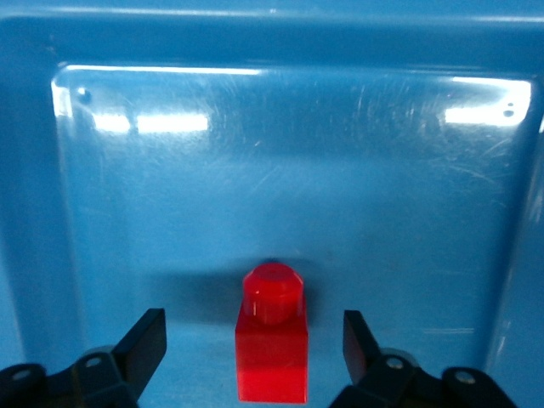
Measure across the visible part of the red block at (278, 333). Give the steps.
Actual span ≈ 3.0 cm
Endpoints: (235, 333), (308, 333)
Span in the image = 308 − 235 = 73 px
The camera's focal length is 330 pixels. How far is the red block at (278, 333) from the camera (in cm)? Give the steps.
Distance = focal length × actual span ÷ span in the image = 330 × 3.0 ÷ 73 = 13.6 cm
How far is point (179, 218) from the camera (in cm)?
15.5
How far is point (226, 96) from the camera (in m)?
0.140
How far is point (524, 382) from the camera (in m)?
0.154
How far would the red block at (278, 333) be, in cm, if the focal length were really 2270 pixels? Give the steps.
Distance = focal length × actual span ÷ span in the image = 2270 × 3.0 ÷ 73 = 93.3 cm
